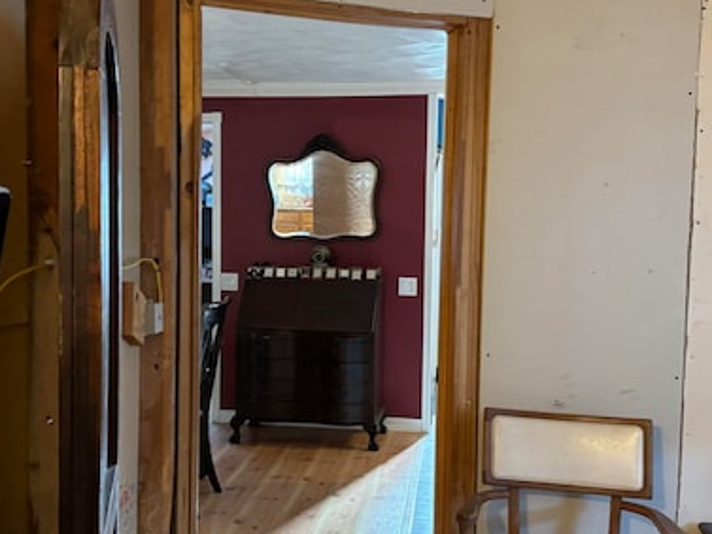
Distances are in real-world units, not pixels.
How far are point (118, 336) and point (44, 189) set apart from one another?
1.22 ft

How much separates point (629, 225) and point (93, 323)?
1.93 metres

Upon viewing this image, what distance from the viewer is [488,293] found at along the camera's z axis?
2599 millimetres

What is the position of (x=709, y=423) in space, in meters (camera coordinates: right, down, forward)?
(1.05, 0.47, 2.54)

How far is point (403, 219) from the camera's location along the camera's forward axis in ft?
18.3

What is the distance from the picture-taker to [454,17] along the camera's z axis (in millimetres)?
2527

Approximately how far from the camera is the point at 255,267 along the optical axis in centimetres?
555

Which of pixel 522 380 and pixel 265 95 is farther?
pixel 265 95

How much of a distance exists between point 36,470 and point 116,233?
686 mm

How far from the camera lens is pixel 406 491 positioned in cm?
451

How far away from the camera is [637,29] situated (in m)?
2.50

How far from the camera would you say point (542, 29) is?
2.53m

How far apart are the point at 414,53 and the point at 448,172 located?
2.01 m

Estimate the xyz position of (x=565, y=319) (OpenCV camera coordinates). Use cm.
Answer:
(63, 16, 258)

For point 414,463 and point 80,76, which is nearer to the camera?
point 80,76

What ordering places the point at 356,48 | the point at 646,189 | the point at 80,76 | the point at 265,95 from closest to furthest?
the point at 80,76
the point at 646,189
the point at 356,48
the point at 265,95

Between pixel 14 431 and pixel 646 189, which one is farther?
pixel 646 189

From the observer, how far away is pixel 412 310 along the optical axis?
18.5 feet

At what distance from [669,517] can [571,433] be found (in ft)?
1.31

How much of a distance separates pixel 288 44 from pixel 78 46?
3.32 m

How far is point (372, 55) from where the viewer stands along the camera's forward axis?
177 inches

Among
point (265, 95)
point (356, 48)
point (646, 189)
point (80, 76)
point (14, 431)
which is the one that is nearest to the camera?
point (80, 76)

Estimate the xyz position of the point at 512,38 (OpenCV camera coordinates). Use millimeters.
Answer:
(469, -684, 2547)
